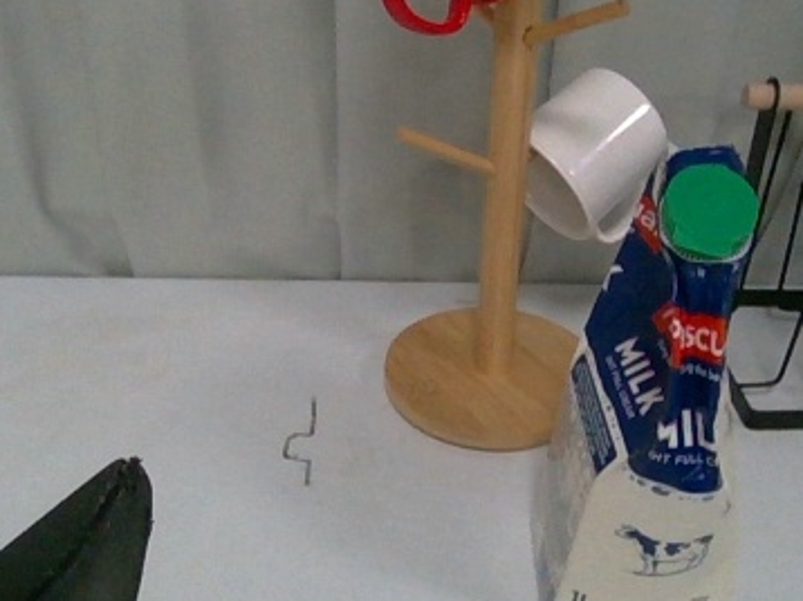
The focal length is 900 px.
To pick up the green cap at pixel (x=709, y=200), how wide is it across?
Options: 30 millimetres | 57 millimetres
30 millimetres
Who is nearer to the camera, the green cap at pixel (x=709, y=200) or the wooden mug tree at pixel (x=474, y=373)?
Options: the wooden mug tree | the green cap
the green cap
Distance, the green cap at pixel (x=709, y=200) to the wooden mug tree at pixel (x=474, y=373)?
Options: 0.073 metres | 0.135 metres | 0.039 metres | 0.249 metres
0.249 metres
